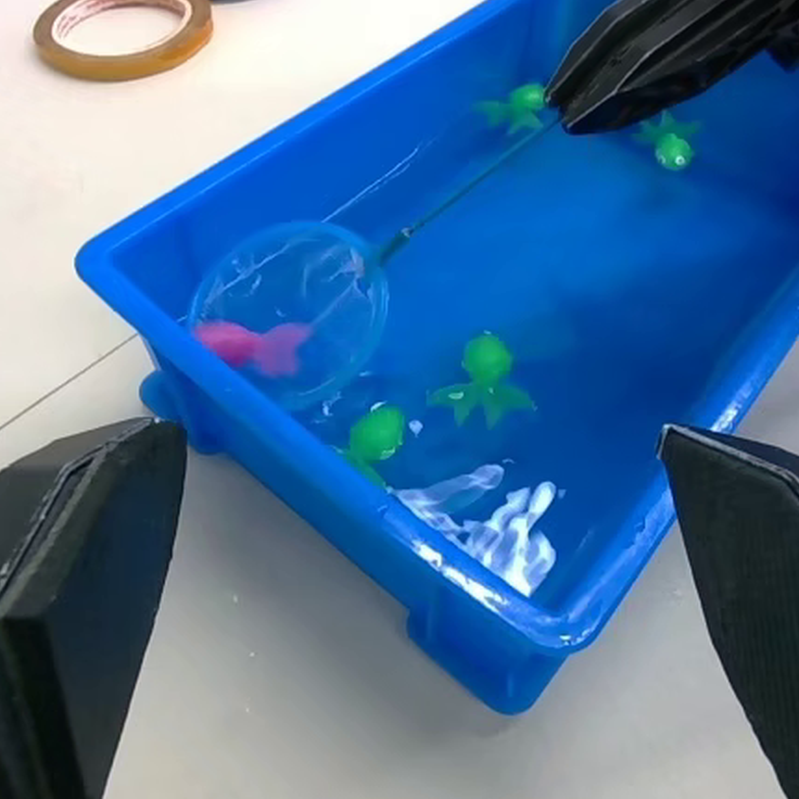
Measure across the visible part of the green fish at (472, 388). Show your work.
Real size ≈ 3.1 cm
Opposite edges: (436, 405), (510, 371)
Size in the image = sqrt((510 - 436)^2 + (405 - 371)^2) = 81 px
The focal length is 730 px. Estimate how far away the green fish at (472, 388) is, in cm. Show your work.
Depth = focal length * real size / size in the image = 730 * 3.1 / 81 = 27.9 cm
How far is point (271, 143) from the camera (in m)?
0.264
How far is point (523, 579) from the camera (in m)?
0.232
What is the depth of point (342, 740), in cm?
21.9
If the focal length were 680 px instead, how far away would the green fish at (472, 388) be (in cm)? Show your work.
Depth = focal length * real size / size in the image = 680 * 3.1 / 81 = 26.0 cm
